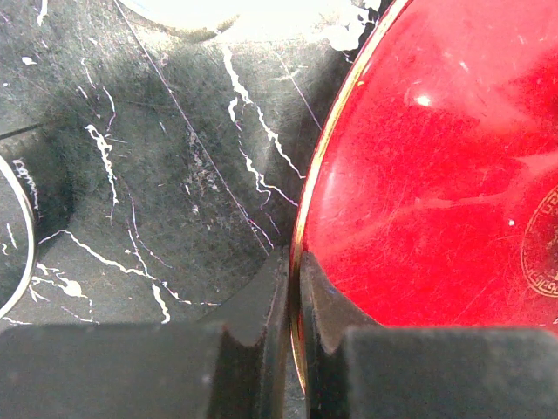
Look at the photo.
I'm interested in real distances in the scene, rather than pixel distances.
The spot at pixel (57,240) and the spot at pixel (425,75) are 14.2 centimetres apart.
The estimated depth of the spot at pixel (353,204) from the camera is 14.4 centimetres.
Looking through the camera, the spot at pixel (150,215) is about 13.7 centimetres away.
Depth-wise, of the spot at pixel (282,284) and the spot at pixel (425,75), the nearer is the spot at pixel (282,284).
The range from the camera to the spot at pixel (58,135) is 12.3 centimetres.
